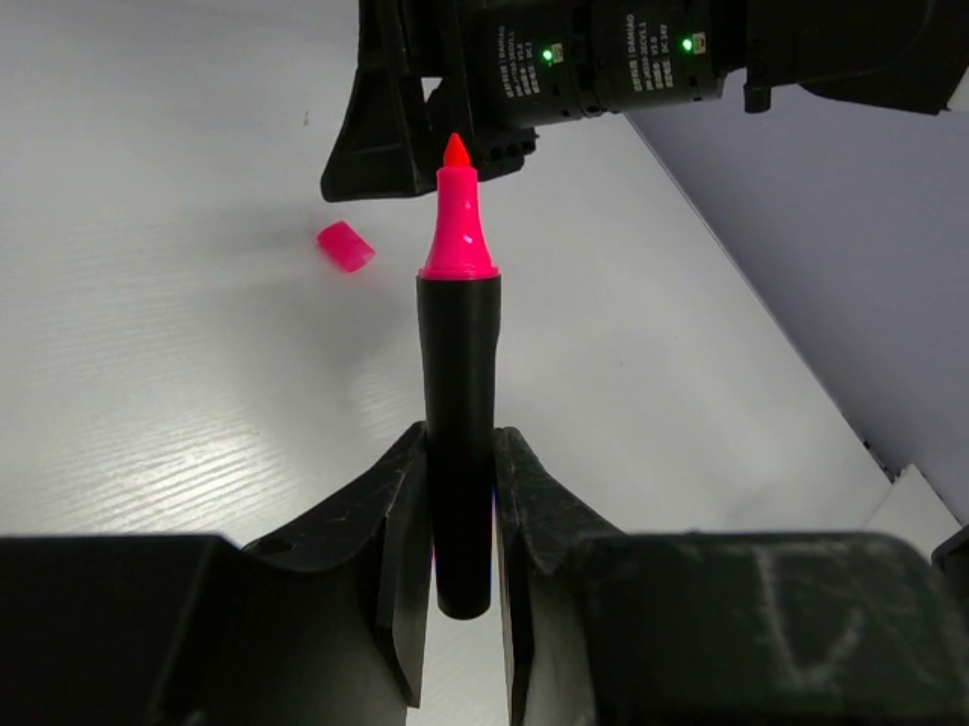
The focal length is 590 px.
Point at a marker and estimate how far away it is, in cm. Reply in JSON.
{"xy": [459, 280], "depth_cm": 11.4}
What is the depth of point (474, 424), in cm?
12.2
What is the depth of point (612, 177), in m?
0.652
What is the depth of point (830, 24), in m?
0.199
